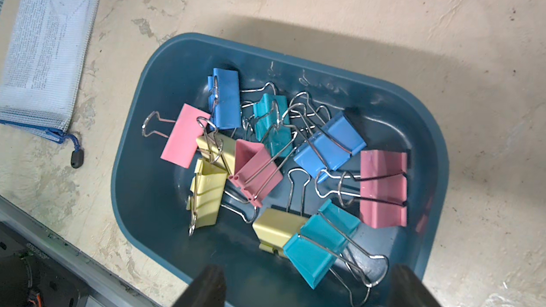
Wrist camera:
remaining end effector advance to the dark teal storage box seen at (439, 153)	0.076 m.
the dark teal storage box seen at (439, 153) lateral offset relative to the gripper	0.074 m to the right.
